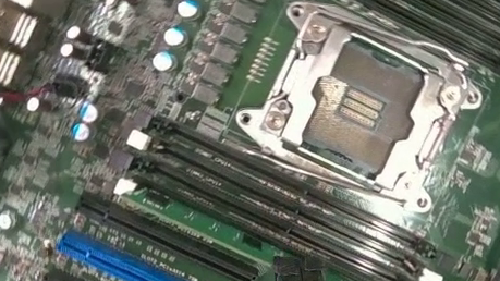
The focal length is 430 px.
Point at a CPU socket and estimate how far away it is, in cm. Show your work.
Location: (363, 106)
Edges: (330, 181), (388, 30)
Span in the image = √((388 − 330)² + (181 − 30)²) = 162 px
Real span ≈ 7.6 cm
Distance = focal length × real span / span in the image = 430 × 7.6 / 162 = 20.2 cm
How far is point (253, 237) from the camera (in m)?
0.200
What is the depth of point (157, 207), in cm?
18.9
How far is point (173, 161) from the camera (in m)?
0.204
